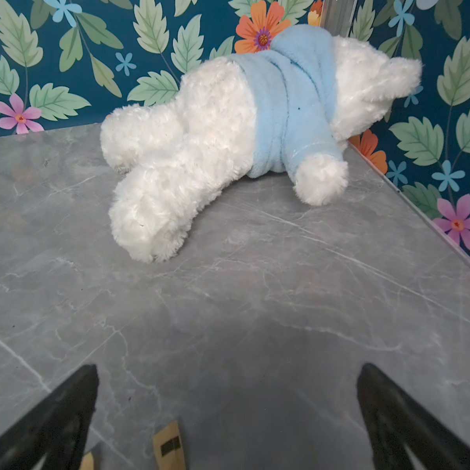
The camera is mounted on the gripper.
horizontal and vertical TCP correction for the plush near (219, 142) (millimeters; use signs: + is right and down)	[-2, -50]
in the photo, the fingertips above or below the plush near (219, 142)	below
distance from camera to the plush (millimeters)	216
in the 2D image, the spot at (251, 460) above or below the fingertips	below
